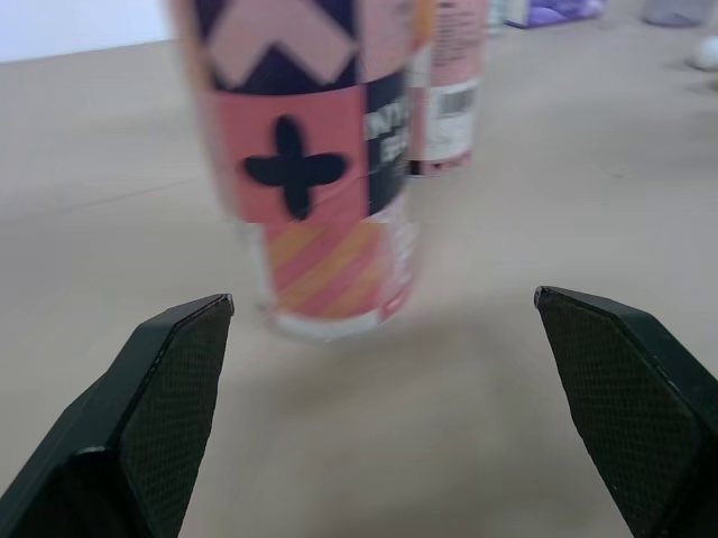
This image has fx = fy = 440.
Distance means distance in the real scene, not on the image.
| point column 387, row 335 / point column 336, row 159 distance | 2.4 inches |
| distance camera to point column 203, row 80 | 4.2 inches |
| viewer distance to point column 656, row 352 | 2.6 inches |
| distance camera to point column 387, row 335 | 5.7 inches |
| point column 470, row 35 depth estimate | 8.3 inches |
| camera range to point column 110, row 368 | 2.6 inches |
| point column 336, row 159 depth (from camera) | 4.4 inches |
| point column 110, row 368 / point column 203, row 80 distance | 2.9 inches |
